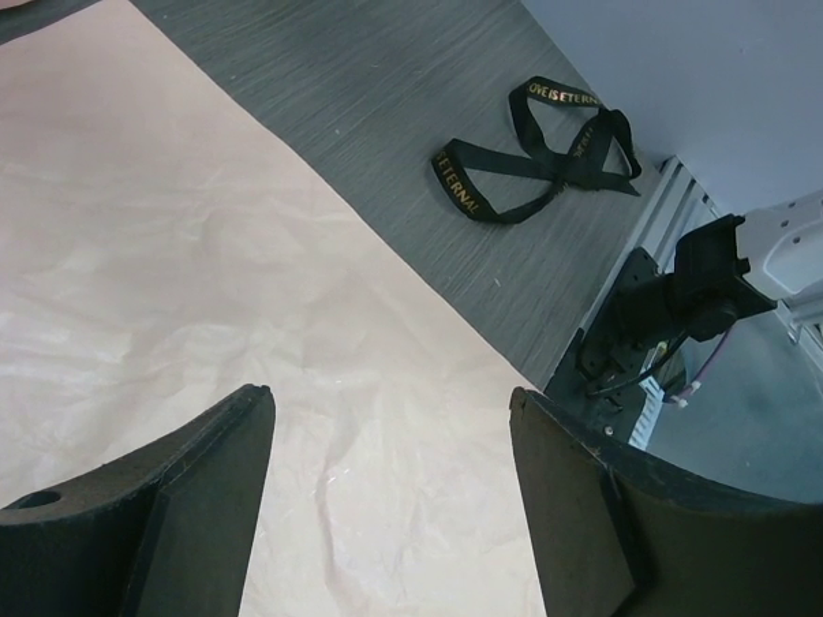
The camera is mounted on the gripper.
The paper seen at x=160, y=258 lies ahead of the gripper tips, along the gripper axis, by 0.179 m.
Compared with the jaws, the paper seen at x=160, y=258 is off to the left.
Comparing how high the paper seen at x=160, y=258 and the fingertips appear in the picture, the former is higher.
